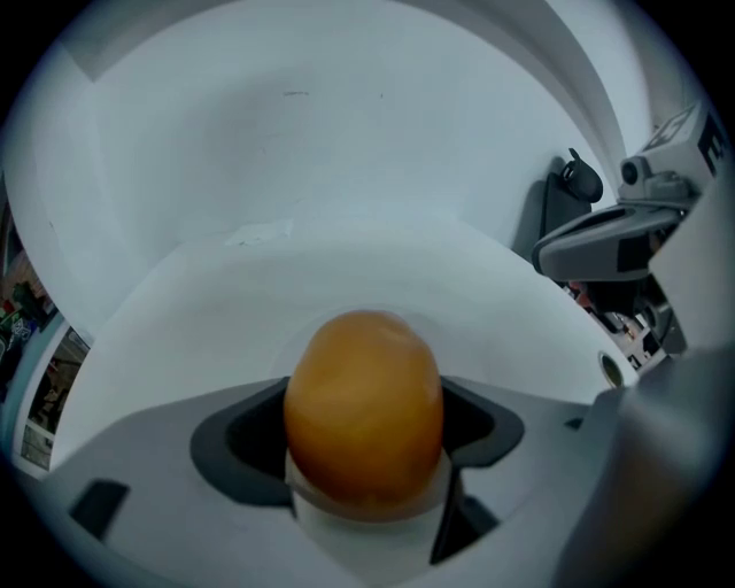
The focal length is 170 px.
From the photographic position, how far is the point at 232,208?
319 millimetres

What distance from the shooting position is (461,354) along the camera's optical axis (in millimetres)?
144

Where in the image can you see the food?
[363,408]

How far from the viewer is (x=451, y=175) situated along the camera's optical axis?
38.9cm

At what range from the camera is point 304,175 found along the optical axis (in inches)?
12.74

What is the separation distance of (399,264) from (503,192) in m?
0.55

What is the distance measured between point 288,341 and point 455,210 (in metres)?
0.55

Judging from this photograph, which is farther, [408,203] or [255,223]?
[408,203]

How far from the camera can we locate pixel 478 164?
0.38m

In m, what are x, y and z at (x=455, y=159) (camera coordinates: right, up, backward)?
(0.231, 0.355, -0.359)

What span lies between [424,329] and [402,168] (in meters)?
0.39

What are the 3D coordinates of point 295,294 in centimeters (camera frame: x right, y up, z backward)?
(-8.1, -0.1, -18.7)

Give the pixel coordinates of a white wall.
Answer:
(343, 116)

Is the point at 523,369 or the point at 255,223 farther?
the point at 255,223

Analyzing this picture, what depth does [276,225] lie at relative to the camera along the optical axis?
1.126 ft

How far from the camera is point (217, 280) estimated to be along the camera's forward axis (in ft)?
0.64

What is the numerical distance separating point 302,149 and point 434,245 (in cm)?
33.6

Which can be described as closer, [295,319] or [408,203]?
[295,319]

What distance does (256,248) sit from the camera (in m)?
0.26
